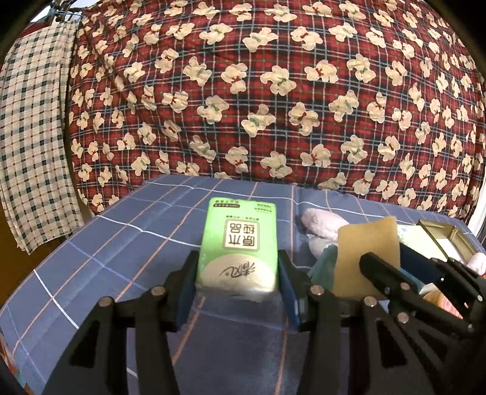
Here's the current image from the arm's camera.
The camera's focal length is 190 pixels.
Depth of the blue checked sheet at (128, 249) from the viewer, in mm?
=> roughly 229 millimetres
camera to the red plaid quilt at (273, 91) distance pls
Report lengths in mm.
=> roughly 337 millimetres
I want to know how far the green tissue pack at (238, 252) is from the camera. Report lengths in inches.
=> roughly 4.2 inches
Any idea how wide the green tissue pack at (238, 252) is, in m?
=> roughly 0.047 metres
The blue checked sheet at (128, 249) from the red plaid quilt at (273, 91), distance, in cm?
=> roughly 40.3 centimetres
